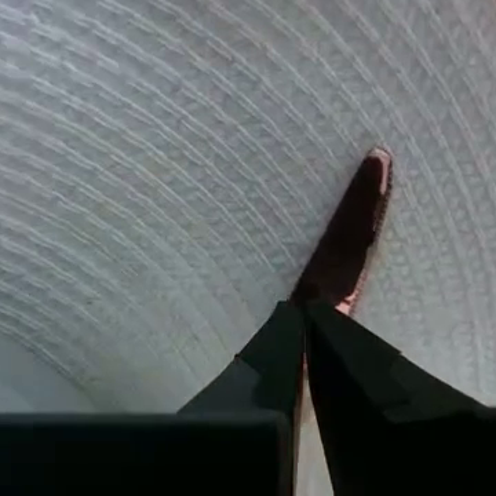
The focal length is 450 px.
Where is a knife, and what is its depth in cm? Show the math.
Pixel: (352, 234)
Edges: (330, 219), (377, 243)
Apparent span = √((377 - 330)² + (243 - 219)²) = 53 px
Actual span ≈ 1.3 cm
Distance = focal length × actual span / apparent span = 450 × 1.3 / 53 = 11.0 cm
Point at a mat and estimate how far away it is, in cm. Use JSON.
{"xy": [112, 166], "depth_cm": 10.2}
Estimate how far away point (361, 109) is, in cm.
10.0
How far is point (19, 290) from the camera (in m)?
0.112
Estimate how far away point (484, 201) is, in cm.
10.8
